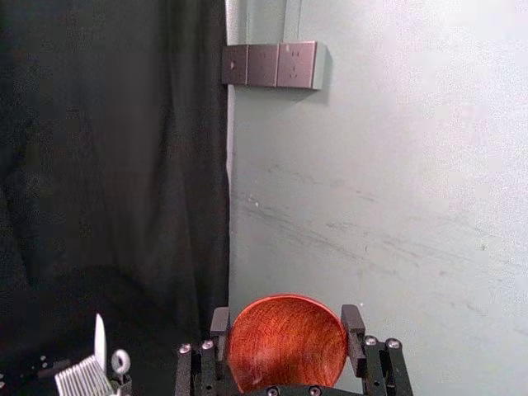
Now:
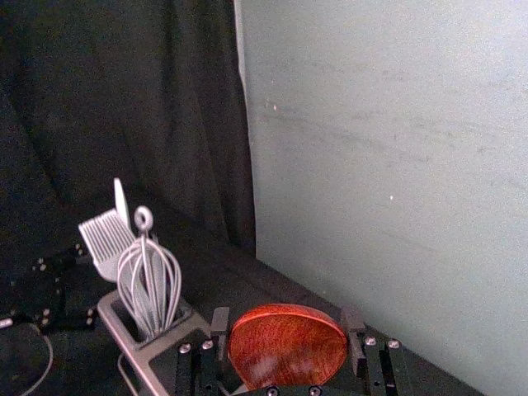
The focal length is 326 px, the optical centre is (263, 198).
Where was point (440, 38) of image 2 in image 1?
[405, 172]
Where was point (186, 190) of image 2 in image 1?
[161, 274]
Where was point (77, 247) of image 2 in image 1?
[43, 359]
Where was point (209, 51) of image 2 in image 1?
[201, 149]
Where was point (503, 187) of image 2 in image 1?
[462, 310]
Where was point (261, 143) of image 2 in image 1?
[240, 233]
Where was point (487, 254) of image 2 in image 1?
[451, 372]
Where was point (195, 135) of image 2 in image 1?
[178, 222]
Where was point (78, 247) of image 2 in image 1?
[44, 359]
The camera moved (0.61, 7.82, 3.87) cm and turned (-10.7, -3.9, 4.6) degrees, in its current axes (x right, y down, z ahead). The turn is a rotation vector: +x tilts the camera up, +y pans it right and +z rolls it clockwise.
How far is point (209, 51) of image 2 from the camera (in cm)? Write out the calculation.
Match in image 1: (201, 149)
Lens distortion: small
With the camera's turn undone = (201, 149) rotated by (10.7, 3.9, -4.6) degrees = (215, 90)
Shift in y = 90 - 51 = 39 px
Pixels from centre = 90 - 198 = -108 px
Depth = (focal length × move down - pixels from centre × move ahead) / shift = (326 × 7.82 - (-108) × 3.87) / 39 = (2549.32 - (-417.96)) / 39 = 2967.28 / 39 = 76.1 cm
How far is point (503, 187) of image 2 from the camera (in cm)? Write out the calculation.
Match in image 1: (462, 310)
Lens distortion: small
With the camera's turn undone = (462, 310) rotated by (10.7, 3.9, -4.6) degrees = (491, 232)
Shift in y = 232 - 187 = 45 px
Pixels from centre = 232 - 198 = 34 px
Depth = (focal length × move down - pixels from centre × move ahead) / shift = (326 × 7.82 - 34 × 3.87) / 45 = (2549.32 - 131.58) / 45 = 2417.74 / 45 = 53.7 cm
